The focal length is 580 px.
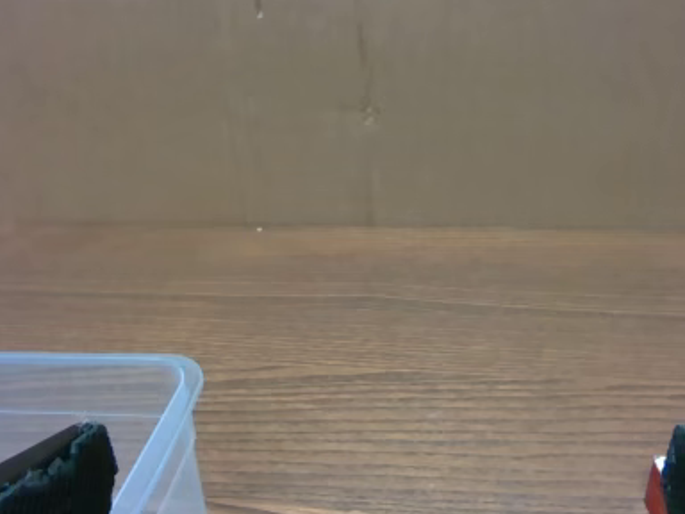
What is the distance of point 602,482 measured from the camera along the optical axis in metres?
0.308

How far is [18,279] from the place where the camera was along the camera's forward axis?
594mm

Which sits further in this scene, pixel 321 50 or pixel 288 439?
pixel 321 50

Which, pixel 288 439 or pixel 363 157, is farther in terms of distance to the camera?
pixel 363 157

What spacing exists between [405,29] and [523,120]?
0.145 metres

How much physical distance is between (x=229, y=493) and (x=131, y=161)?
0.448m

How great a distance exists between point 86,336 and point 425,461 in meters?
0.305

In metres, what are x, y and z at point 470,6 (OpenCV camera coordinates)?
(0.119, -0.232, 0.523)

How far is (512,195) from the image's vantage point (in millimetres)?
595

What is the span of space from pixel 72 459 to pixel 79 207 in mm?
679

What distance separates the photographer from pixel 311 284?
0.538 metres

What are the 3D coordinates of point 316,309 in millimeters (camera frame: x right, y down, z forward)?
(-21, 44, 498)

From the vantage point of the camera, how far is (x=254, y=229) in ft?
2.170

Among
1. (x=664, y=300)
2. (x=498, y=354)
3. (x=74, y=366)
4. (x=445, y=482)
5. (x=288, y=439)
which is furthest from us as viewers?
(x=664, y=300)

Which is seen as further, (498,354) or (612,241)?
(612,241)

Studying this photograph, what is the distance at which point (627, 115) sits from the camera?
0.537 m

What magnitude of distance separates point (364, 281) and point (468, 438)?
214 mm

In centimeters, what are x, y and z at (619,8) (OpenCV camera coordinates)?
(25.0, -22.4, 49.8)

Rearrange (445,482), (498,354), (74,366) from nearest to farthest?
1. (74,366)
2. (445,482)
3. (498,354)

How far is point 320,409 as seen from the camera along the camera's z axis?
0.383 metres

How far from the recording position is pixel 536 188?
1.925 feet

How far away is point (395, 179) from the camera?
2.009 feet

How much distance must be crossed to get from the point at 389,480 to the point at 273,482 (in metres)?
0.066
